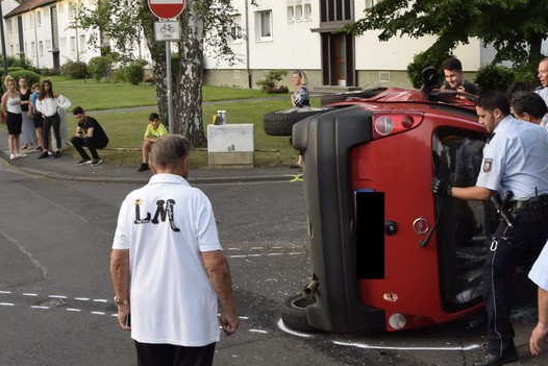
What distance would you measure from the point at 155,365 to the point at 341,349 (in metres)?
2.20

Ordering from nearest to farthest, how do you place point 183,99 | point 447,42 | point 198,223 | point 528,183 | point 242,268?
point 198,223 < point 528,183 < point 242,268 < point 183,99 < point 447,42

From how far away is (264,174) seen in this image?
605 inches

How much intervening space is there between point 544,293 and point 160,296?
5.94ft

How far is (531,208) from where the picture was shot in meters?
5.48

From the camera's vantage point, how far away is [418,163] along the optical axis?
19.4 ft

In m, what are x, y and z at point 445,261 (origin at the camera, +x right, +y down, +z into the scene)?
(1.22, 0.56, 6.17)

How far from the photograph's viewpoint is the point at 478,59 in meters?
29.8

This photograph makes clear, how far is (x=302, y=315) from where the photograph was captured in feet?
22.0

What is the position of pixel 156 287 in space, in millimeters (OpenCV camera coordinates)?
(-564, 505, 4307)

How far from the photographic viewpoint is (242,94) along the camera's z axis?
42.0m

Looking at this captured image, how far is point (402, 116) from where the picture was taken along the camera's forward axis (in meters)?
5.96

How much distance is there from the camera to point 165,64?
18.7m

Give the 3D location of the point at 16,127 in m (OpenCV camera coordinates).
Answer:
(-5.60, -1.20, 19.66)

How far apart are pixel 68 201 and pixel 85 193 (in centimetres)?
83

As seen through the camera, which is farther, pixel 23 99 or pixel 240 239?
pixel 23 99

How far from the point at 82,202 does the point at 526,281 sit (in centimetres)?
824

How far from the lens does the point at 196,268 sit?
431 centimetres

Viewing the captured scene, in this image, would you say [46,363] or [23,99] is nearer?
[46,363]

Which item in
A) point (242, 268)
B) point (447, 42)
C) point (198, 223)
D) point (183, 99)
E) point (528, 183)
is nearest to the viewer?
point (198, 223)

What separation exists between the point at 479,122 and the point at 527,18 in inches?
582

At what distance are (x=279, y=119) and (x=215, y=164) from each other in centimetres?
911

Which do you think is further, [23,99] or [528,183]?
[23,99]
